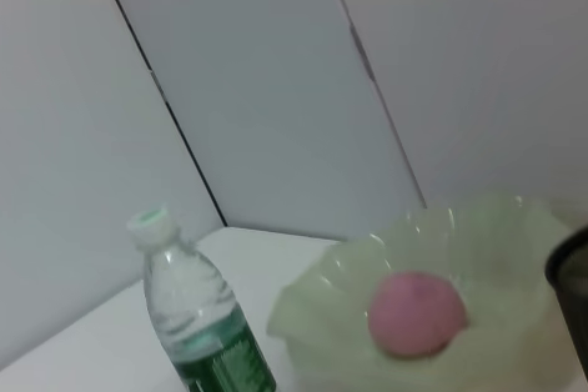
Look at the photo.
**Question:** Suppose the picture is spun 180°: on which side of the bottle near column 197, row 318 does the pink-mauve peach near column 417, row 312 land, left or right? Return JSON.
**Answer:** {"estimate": "left"}

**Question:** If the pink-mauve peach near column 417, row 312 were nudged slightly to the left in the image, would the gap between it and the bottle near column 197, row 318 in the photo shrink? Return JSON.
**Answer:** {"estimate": "yes"}

